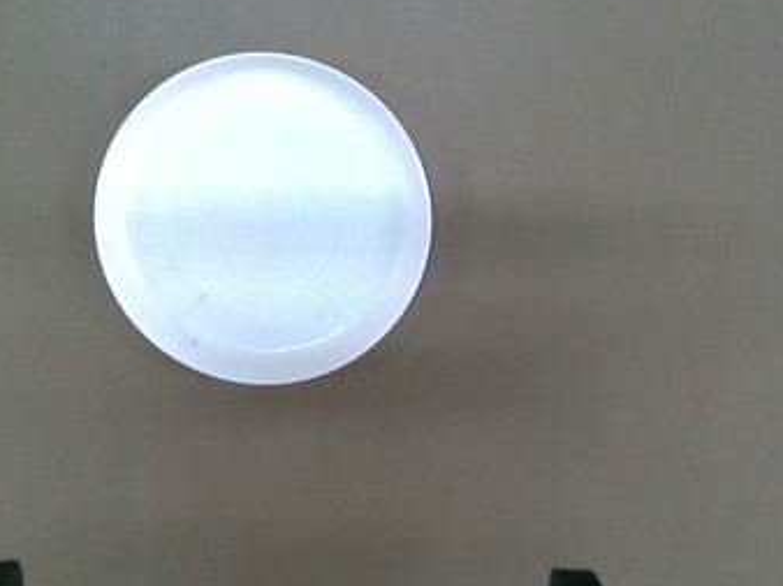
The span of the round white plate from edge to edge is 18.4 cm.
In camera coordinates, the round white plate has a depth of 50.2 cm.
